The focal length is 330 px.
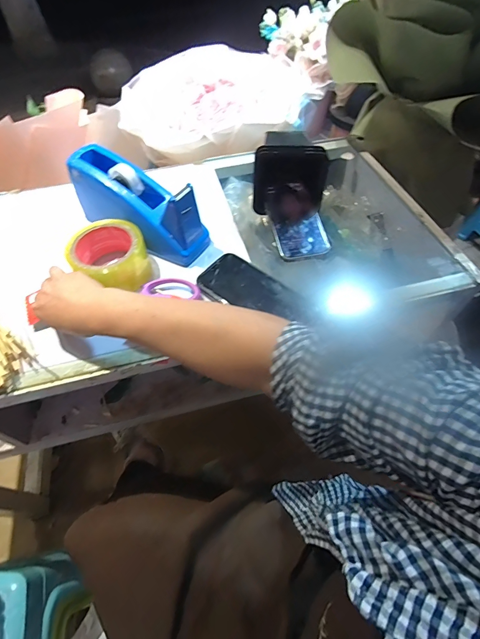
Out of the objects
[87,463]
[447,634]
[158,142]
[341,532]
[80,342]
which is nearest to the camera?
[447,634]

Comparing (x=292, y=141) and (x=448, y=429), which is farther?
(x=292, y=141)

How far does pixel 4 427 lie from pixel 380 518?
511mm

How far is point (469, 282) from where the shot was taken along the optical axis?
0.454 meters

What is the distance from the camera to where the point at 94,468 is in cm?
105.3

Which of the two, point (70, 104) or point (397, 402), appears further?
point (70, 104)

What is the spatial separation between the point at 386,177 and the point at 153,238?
1.396 ft

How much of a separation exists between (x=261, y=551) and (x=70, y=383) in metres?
0.338

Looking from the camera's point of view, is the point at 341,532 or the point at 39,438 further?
the point at 39,438

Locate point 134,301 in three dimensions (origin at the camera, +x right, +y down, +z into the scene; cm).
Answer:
(-10.7, -2.0, 32.6)

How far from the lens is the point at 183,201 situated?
0.413 m

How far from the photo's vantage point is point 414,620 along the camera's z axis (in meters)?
0.173

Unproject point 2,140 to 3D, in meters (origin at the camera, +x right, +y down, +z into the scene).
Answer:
(-0.508, -0.386, 0.666)

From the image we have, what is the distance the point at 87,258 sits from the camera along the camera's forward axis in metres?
0.462

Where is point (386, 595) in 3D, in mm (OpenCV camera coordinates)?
(76, 143, 183)

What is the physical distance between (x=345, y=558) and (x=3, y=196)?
0.699 meters

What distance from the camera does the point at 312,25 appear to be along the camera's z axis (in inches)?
46.05

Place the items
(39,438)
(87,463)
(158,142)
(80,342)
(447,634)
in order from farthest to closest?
(87,463), (158,142), (39,438), (80,342), (447,634)

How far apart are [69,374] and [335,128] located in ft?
4.299

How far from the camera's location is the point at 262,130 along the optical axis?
0.754 meters

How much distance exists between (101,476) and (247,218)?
938 millimetres

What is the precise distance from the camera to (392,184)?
22.56 inches

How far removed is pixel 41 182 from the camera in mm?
778
